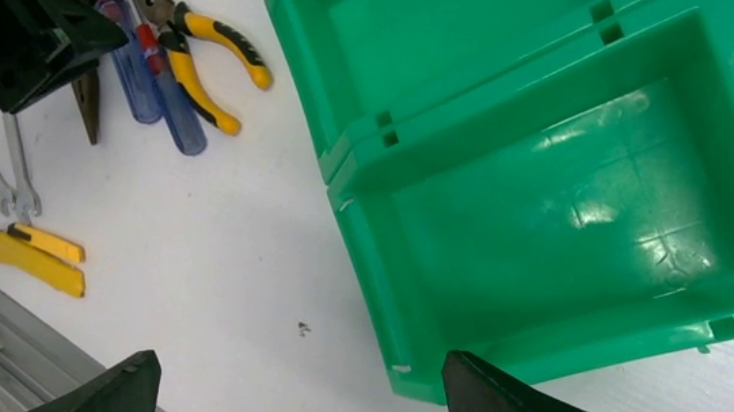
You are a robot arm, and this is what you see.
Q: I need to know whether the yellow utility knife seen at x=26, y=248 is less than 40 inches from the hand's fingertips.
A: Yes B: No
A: A
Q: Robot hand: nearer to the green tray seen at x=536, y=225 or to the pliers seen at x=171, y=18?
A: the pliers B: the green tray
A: B
